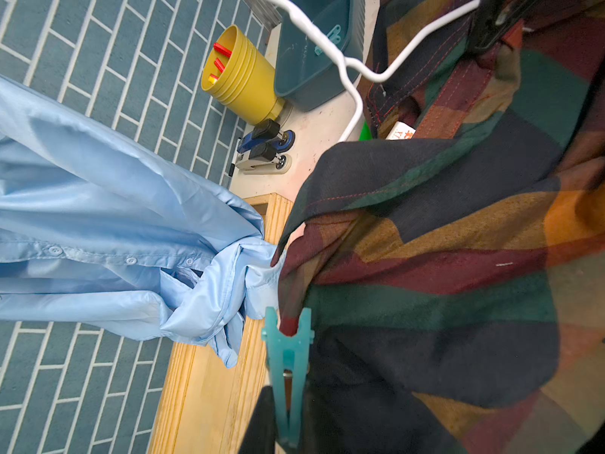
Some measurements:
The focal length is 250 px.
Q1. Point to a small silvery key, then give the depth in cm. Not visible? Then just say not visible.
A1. not visible

Q2. From this vantage point, how far off is the plaid shirt at (x=463, y=243)? Not visible? Then just say not visible.
A2. 14.0 cm

